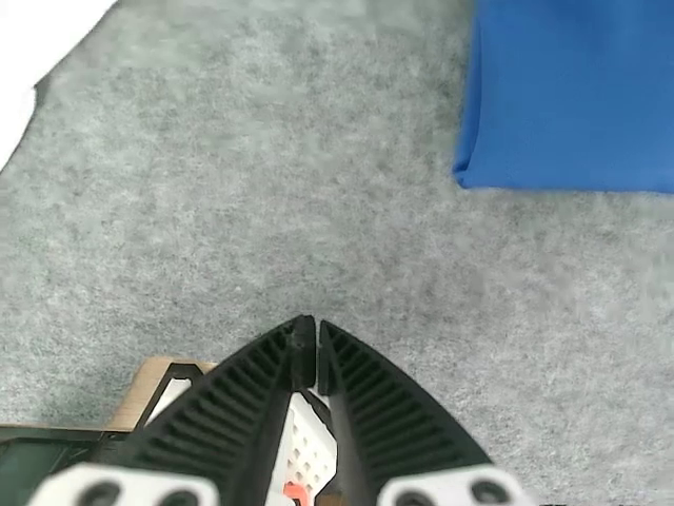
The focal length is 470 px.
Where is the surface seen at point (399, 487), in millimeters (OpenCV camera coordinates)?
(8, 36, 73)

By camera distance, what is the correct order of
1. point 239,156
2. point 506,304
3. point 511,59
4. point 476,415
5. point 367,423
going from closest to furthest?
1. point 367,423
2. point 511,59
3. point 239,156
4. point 506,304
5. point 476,415

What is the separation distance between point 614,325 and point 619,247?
4.2 centimetres

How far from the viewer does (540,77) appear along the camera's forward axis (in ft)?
0.551

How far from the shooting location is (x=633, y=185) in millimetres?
183

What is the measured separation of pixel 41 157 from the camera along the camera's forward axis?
200mm

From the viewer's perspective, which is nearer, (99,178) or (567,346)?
(99,178)

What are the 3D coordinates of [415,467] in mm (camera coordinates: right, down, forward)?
(12, 37, 82)

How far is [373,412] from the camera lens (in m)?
0.096

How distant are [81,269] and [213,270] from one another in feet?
0.204

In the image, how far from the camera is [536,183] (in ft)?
0.602

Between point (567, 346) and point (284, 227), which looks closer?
point (284, 227)

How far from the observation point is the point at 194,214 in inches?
8.24

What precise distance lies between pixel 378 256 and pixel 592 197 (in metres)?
0.093

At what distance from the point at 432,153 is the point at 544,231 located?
0.062 metres

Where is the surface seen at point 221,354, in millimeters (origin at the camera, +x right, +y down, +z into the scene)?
(-64, 51, 242)

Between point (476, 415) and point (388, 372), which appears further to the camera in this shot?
point (476, 415)

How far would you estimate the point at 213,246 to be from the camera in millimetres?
216

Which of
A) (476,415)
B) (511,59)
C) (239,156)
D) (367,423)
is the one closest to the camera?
(367,423)

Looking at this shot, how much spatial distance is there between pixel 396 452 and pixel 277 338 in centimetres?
5.1

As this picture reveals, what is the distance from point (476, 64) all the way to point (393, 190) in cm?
5.8

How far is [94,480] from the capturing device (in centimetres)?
7.2

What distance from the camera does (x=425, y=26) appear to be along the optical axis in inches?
6.85
